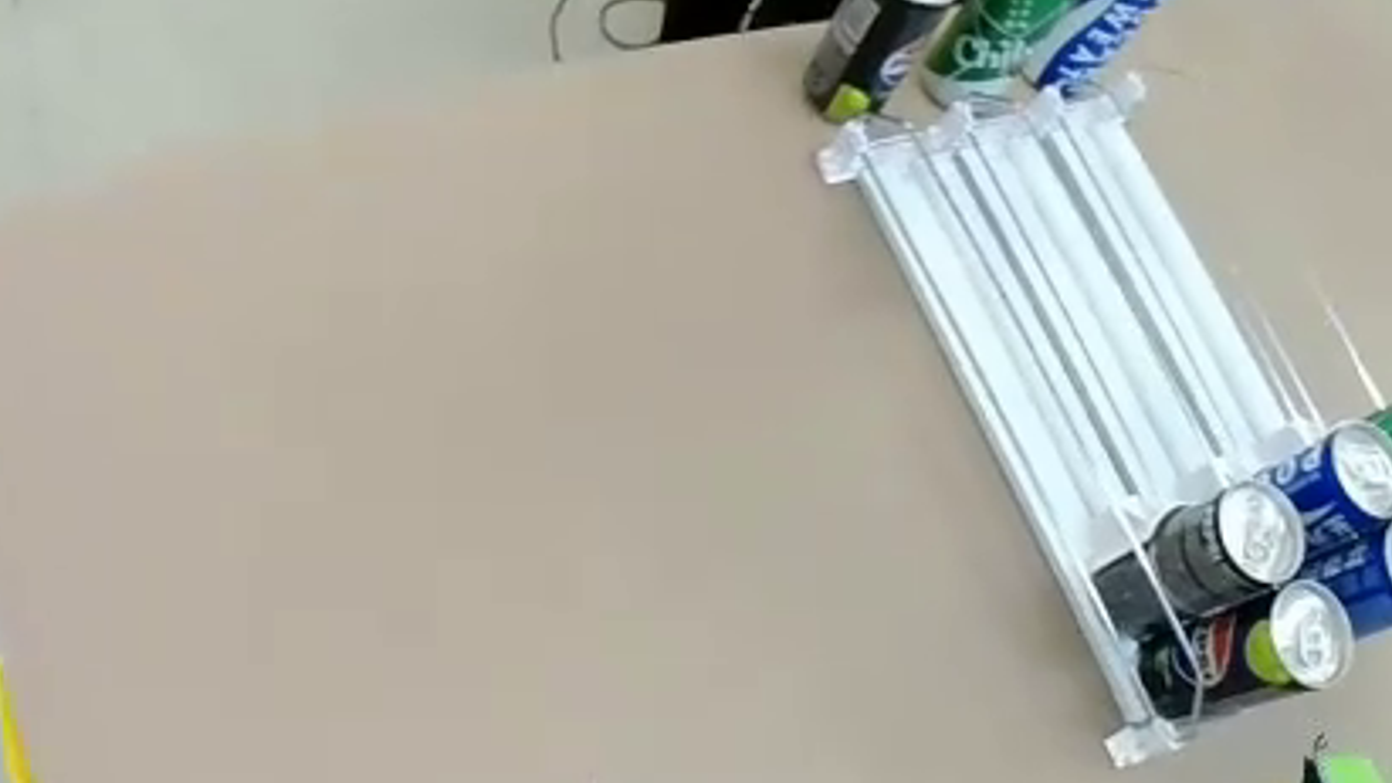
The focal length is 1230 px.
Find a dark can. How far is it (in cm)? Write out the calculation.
Position in the image: (1220, 550)
Edge pixels: (1181, 506), (1220, 611)
Apparent size = sqrt((1220 - 1181)^2 + (611 - 506)^2) = 112 px
Real size: about 5.4 cm
Depth = focal length * real size / apparent size = 1230 * 5.4 / 112 = 59.3 cm
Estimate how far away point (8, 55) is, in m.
1.35
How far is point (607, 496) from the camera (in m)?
0.57
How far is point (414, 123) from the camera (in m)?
0.59
